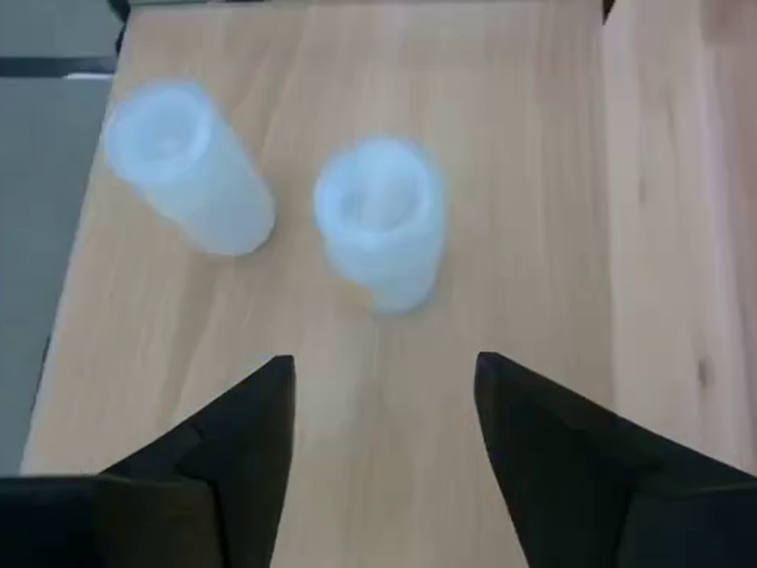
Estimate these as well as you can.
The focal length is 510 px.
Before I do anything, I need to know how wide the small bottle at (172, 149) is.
3.0 centimeters

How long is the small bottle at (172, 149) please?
6.4 centimeters

